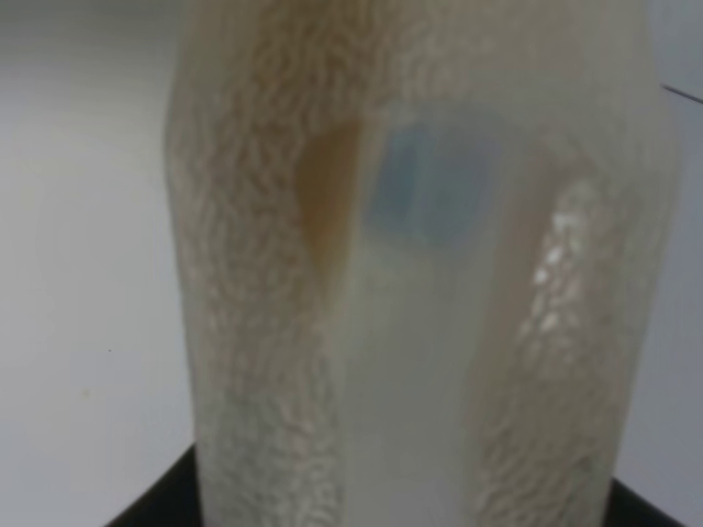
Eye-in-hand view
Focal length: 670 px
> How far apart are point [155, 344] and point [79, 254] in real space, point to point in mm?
approx. 61 millimetres
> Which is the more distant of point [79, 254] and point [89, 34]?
point [79, 254]
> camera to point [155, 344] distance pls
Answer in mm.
approx. 284 millimetres
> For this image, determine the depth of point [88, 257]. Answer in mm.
approx. 241 millimetres
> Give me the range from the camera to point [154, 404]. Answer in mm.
approx. 303 millimetres
